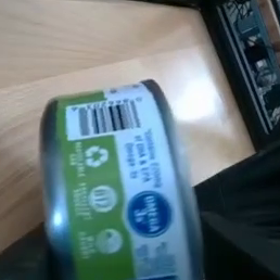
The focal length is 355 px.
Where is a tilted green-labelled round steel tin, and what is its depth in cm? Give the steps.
Position in the image: (122, 228)
Endpoints: (45, 229), (196, 209)
Apparent span = sqrt((196 - 45)^2 + (229 - 209)^2) = 152 px
True span: about 3.7 cm
Depth = focal length * true span / apparent span = 355 * 3.7 / 152 = 8.6 cm
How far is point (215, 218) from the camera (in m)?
0.098
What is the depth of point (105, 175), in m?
0.086
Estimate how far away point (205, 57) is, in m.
0.428
